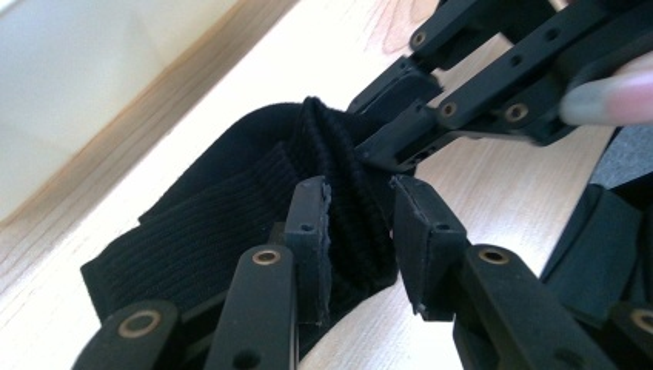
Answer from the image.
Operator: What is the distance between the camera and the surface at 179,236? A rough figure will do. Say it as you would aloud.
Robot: twelve centimetres
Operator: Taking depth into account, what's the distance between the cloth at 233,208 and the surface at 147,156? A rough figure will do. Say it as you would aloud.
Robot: six centimetres
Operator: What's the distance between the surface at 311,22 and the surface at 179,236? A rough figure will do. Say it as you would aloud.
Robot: thirteen centimetres
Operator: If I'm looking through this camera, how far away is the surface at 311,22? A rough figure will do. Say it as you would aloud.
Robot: eighteen centimetres
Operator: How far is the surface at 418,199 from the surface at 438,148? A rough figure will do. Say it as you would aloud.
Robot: five centimetres
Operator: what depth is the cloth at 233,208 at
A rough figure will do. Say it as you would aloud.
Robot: thirteen centimetres
